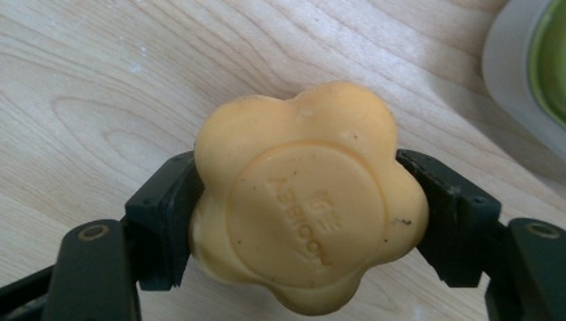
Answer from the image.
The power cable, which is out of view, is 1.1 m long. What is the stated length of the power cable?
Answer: 1.1 m
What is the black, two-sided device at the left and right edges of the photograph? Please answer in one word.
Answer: Gripper
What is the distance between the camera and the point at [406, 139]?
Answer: Roughly 0.115 metres from the viewpoint.
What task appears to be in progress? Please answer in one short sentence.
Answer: The gripper appears to be grasping a flower-shaped object in order to pick it up or put it down.
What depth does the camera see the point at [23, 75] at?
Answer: Depth: 0.106 metres.
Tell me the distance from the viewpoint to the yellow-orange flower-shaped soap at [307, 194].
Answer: Estimated at 0.065 metres.
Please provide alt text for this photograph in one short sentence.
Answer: A black gripper is closed around a yellow-orange, flower-shaped object above a light wood-grain surface.
